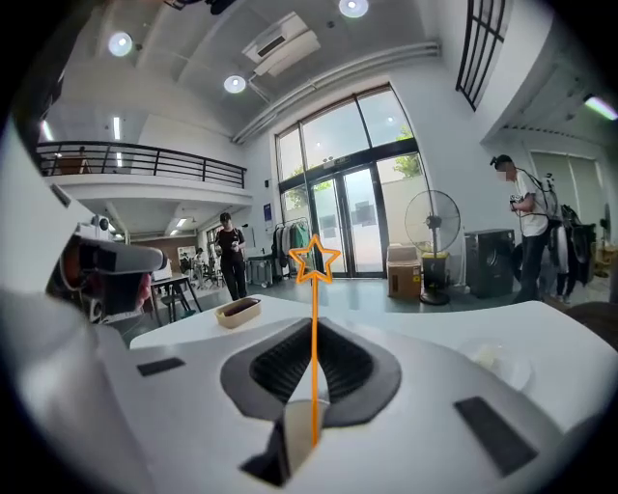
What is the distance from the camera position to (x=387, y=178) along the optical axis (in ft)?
8.91

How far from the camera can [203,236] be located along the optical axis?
241.50 inches

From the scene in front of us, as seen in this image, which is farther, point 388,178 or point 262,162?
point 262,162

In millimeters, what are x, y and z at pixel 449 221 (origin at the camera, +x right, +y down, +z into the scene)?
(1772, -314, 1496)

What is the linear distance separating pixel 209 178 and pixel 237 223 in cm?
189.8

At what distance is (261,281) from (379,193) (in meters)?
3.60

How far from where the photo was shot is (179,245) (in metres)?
5.42

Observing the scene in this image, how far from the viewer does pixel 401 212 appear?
265.7 centimetres

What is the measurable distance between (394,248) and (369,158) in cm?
199.9

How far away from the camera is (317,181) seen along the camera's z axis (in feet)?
11.49

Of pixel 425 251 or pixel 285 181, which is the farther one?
pixel 285 181

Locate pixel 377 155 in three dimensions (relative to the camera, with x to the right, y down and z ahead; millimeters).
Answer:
(1340, -1927, 2702)

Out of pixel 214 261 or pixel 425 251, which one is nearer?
pixel 425 251

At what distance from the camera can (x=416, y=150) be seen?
2278mm

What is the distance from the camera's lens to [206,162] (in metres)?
3.33

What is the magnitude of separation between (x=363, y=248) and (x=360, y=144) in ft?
7.91

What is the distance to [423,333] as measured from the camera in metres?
0.27
